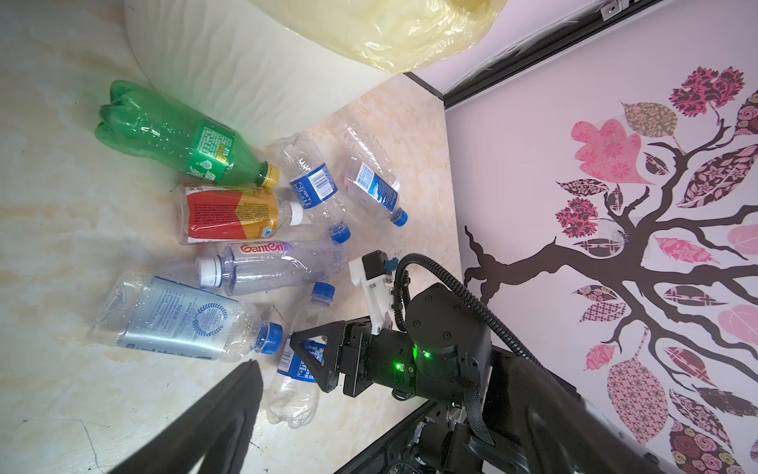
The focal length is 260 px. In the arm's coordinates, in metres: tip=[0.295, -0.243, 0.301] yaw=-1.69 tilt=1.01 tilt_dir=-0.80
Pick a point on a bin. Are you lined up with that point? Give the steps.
Bin: at (246, 62)
Going straight down, the gripper lands at: (206, 329)
Gap right in the picture: about -0.026 m (measured parallel to the ground, though from here the point appears right of the landing spot)
Gap up in the picture: about 0.196 m
Picture right, in the arm's axes = (cos(yaw), sin(yaw)) = (cos(-1.69), sin(-1.69)) = (-0.119, -0.993)
Picture up, in the arm's axes = (-sin(yaw), cos(yaw)) = (0.993, -0.119)
Move = gap right * picture right + gap up * picture up = -0.026 * (-0.119, -0.993) + 0.196 * (0.993, -0.119) = (0.198, 0.002) m
New position = tip + move = (0.295, -0.243) + (0.198, 0.002) = (0.493, -0.241) m
Distance to move = sqrt(0.198^2 + 0.002^2) = 0.198 m
Lined up (within 0.02 m)? 0.198 >= 0.02, so no
